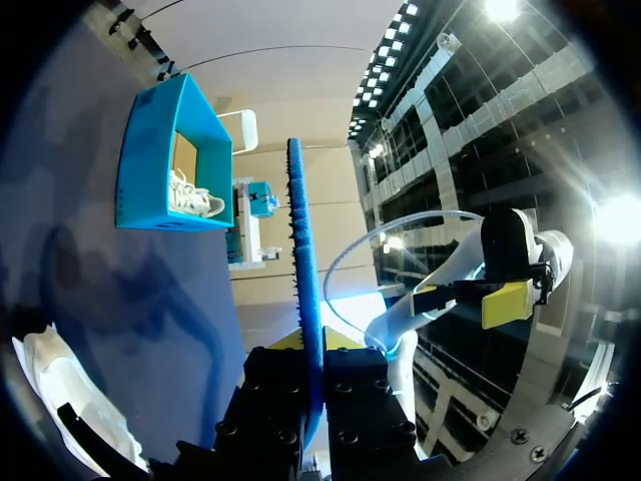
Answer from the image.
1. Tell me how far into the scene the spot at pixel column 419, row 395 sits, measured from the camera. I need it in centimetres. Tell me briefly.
Along the camera's viewing axis, the spot at pixel column 419, row 395 is 471.3 cm out.
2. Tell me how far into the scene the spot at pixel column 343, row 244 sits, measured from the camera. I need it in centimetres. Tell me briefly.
Along the camera's viewing axis, the spot at pixel column 343, row 244 is 234.7 cm out.
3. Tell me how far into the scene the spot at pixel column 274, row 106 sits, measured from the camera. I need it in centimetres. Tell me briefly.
Along the camera's viewing axis, the spot at pixel column 274, row 106 is 194.4 cm out.
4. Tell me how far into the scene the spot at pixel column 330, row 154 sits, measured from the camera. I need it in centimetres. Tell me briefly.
Along the camera's viewing axis, the spot at pixel column 330, row 154 is 258.8 cm out.
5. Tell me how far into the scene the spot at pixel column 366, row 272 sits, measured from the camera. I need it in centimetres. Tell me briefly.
Along the camera's viewing axis, the spot at pixel column 366, row 272 is 224.9 cm out.
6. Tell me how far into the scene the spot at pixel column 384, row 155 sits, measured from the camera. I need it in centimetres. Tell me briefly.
Along the camera's viewing axis, the spot at pixel column 384, row 155 is 575.7 cm out.
